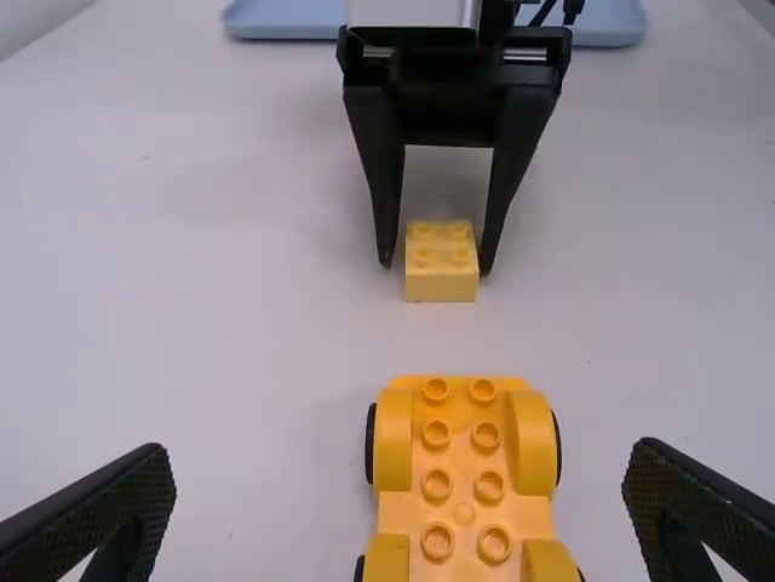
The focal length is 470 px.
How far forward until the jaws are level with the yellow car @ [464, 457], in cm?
4.1
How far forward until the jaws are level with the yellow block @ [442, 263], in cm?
12.3
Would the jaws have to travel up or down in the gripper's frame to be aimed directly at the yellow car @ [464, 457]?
down
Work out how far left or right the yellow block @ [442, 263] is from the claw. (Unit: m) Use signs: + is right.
0.019
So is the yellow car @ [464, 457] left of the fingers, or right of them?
right
